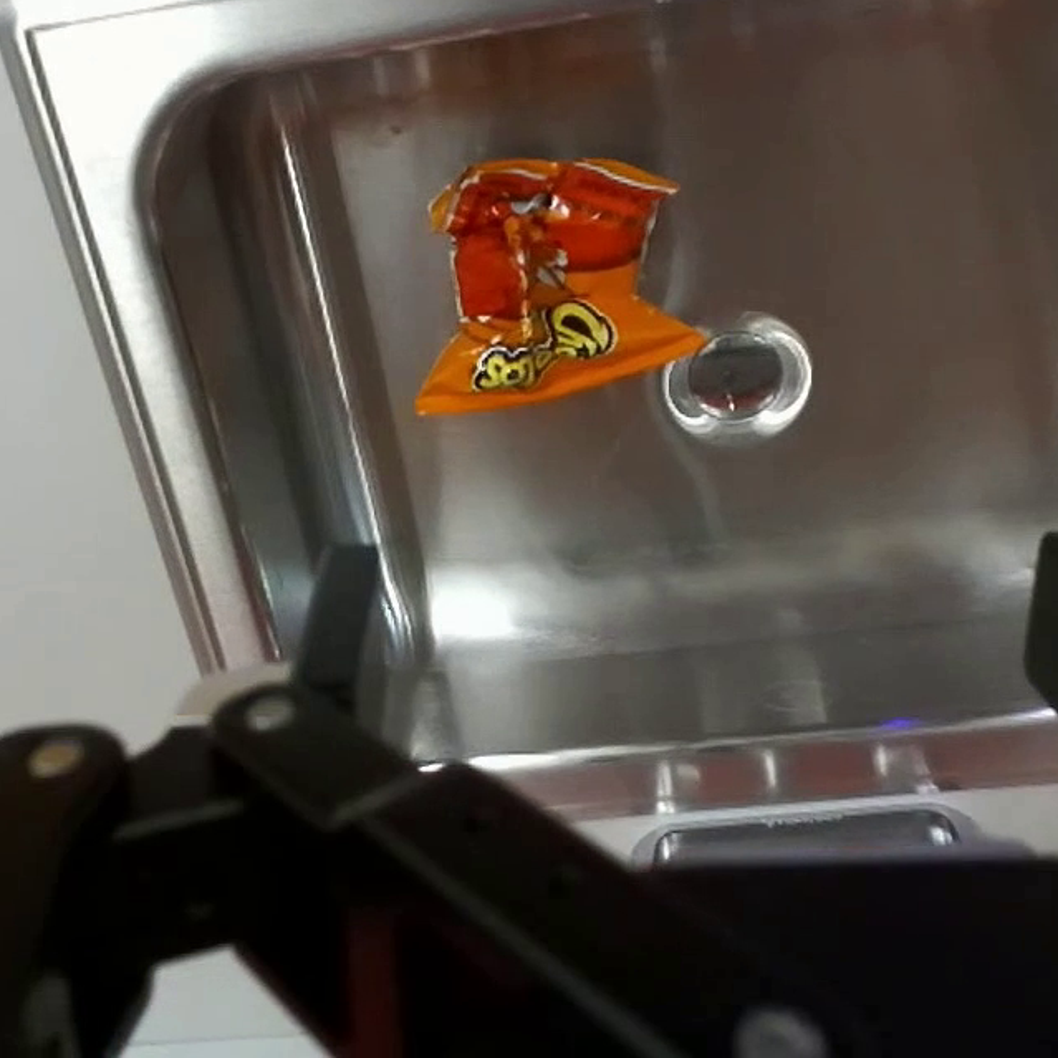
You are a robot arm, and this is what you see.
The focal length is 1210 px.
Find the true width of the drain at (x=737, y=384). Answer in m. That'd be about 0.066m.
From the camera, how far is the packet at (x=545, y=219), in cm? The packet at (x=545, y=219) sits about 49.6cm away.
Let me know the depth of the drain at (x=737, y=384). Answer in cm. Maybe 55.2cm.
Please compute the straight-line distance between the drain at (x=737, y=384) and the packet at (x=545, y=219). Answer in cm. The distance is about 12.4cm.
